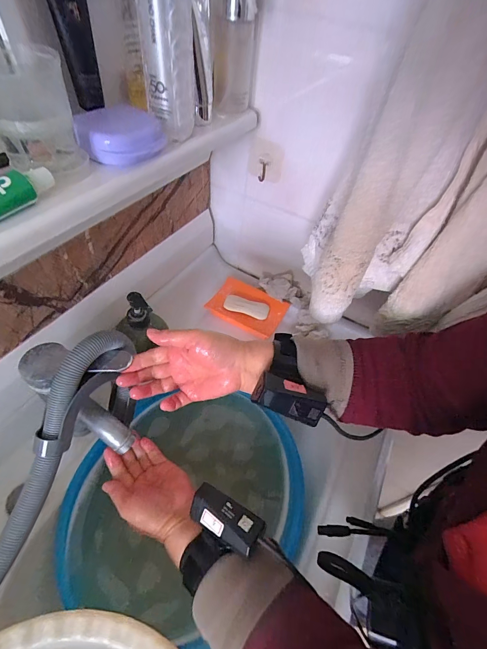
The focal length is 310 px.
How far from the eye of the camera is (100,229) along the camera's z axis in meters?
0.404

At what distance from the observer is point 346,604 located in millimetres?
341

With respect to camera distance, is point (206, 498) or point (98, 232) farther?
point (98, 232)

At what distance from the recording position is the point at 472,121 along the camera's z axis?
26.1cm

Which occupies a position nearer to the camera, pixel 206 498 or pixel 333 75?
pixel 206 498

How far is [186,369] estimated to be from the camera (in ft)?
1.163

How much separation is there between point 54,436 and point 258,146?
46.5 centimetres

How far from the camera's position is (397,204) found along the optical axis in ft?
1.003

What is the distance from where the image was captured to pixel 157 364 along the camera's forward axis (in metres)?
0.359

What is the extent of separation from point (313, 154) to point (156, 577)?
88.3cm

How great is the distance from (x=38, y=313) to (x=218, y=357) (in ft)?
0.760

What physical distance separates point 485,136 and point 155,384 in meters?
0.399

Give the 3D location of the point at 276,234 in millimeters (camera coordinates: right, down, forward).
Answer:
(61, -166, 578)

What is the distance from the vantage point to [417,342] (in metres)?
0.324

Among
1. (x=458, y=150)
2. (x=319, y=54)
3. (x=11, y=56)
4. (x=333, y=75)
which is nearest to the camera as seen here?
(x=11, y=56)

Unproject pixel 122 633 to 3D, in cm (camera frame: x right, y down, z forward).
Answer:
(-10.0, 25.5, 25.7)

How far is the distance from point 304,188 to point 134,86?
0.265 m

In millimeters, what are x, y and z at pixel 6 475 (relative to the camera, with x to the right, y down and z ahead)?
(-309, 197, 406)

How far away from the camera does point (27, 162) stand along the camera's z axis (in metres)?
0.252

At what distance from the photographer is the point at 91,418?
1.209 ft

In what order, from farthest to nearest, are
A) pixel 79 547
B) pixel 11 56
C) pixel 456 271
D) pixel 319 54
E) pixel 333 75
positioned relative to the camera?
pixel 333 75 → pixel 319 54 → pixel 79 547 → pixel 456 271 → pixel 11 56

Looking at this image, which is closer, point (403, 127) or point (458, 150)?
point (403, 127)

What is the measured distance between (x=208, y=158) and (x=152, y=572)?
587 mm
